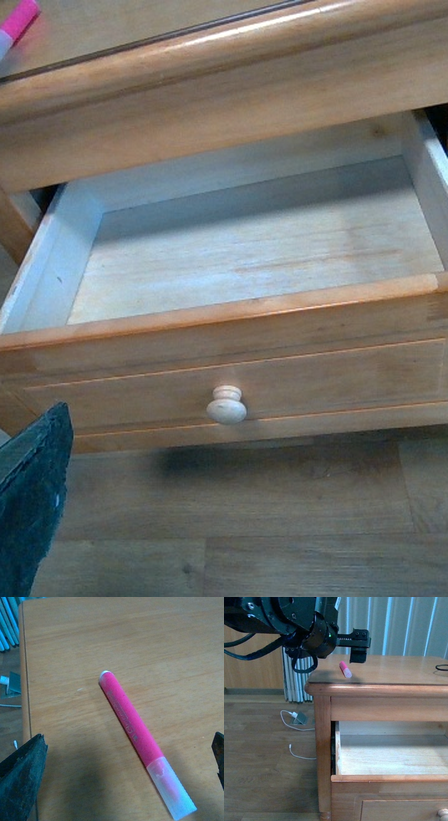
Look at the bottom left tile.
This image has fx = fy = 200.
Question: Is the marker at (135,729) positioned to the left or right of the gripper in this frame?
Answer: right

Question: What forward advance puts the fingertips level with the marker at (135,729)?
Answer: 4.5 cm

